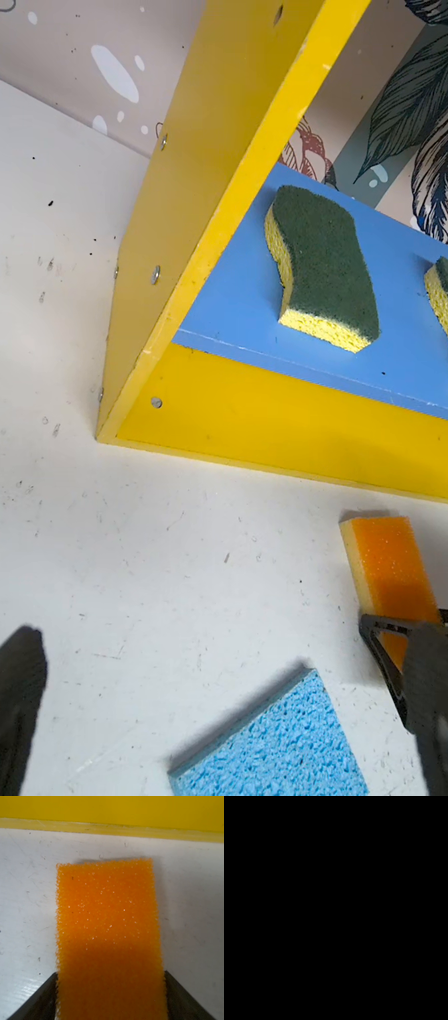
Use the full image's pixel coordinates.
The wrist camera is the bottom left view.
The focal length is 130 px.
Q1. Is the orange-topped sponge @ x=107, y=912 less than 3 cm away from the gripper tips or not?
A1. No.

